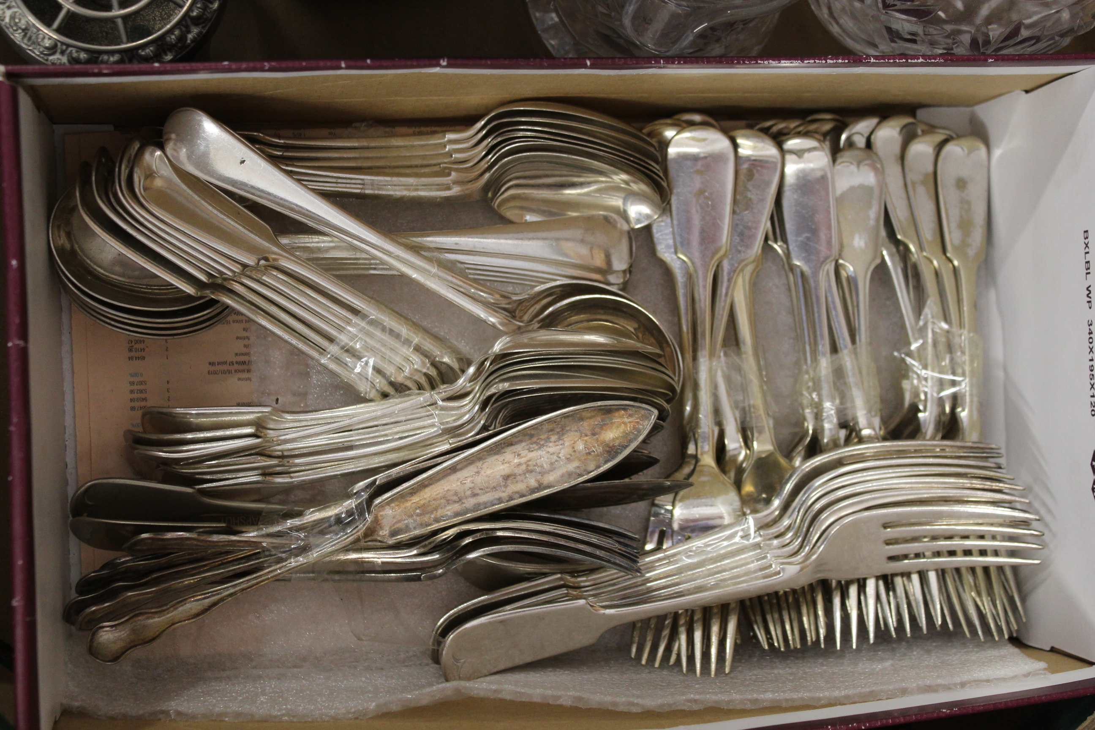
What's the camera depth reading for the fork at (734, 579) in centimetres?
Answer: 30.4 centimetres.
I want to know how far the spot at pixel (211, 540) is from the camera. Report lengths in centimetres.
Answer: 28.8 centimetres.
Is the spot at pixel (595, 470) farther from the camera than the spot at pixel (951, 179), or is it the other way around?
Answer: The spot at pixel (951, 179).
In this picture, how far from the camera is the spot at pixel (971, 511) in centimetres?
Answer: 31.5 centimetres.
